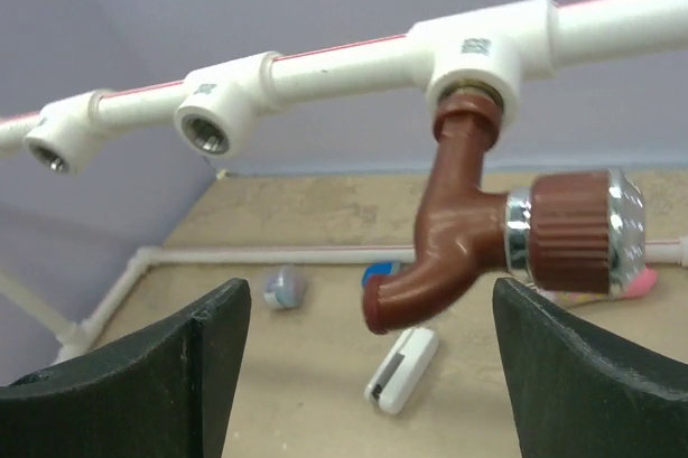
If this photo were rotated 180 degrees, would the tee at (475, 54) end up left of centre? Yes
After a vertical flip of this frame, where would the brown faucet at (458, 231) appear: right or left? Right
